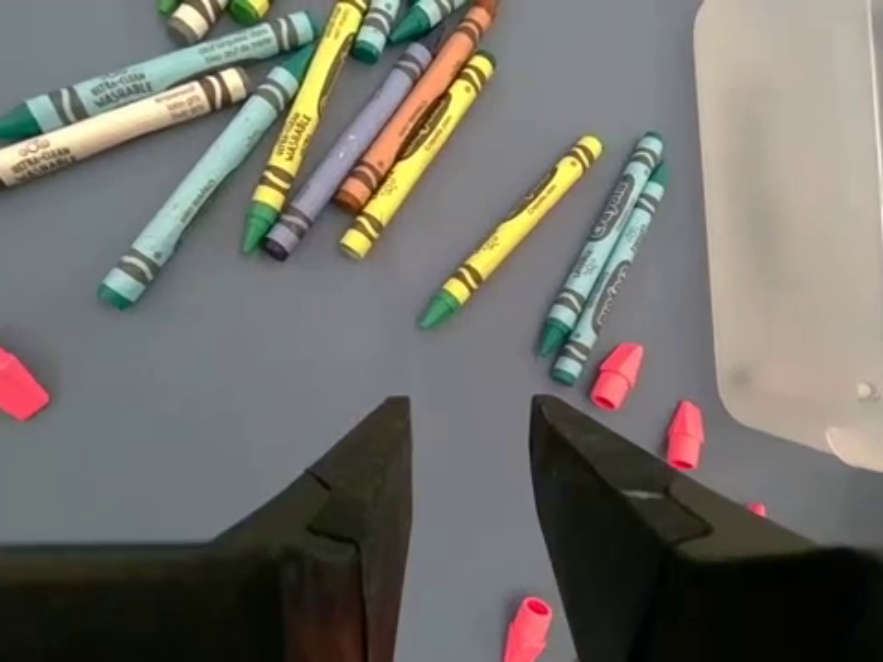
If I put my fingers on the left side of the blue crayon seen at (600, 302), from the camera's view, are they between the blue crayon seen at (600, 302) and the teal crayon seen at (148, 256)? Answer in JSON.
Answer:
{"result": "yes"}
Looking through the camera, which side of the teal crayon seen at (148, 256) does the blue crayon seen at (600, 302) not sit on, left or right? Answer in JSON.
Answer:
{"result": "left"}
